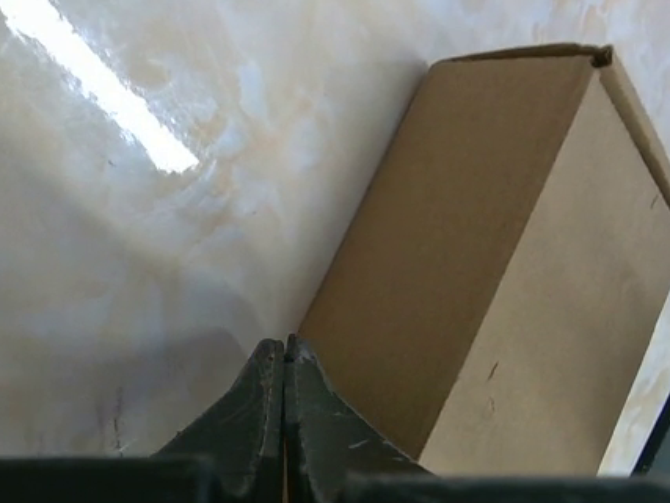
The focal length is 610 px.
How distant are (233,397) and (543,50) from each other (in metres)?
0.116

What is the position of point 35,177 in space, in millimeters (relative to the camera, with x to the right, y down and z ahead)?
(-59, -14, 116)

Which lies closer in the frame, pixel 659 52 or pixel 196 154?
pixel 196 154

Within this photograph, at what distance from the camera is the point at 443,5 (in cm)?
18.7

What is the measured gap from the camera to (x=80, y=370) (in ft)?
0.422

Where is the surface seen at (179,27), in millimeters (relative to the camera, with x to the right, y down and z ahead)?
(-34, -48, 131)

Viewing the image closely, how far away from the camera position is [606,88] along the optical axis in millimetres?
152

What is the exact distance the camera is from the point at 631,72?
0.276m

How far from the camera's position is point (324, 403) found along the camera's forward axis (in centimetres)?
10.1

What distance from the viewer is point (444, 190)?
158 millimetres

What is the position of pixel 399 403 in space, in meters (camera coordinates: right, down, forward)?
(0.014, 0.034, 0.139)

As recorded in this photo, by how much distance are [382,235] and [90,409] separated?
8.5cm

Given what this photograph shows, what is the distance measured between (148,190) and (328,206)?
0.177 feet

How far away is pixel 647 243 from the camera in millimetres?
184

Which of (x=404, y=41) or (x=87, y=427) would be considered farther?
(x=404, y=41)

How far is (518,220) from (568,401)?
2.37 inches

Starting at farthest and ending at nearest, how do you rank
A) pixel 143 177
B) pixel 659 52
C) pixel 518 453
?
pixel 659 52 → pixel 518 453 → pixel 143 177

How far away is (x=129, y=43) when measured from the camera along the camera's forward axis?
124 millimetres

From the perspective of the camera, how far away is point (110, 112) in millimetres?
124

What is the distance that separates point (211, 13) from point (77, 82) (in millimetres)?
35

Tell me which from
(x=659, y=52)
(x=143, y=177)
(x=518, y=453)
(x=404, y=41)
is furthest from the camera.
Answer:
(x=659, y=52)

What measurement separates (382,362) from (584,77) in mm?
81

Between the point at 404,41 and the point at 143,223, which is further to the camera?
the point at 404,41
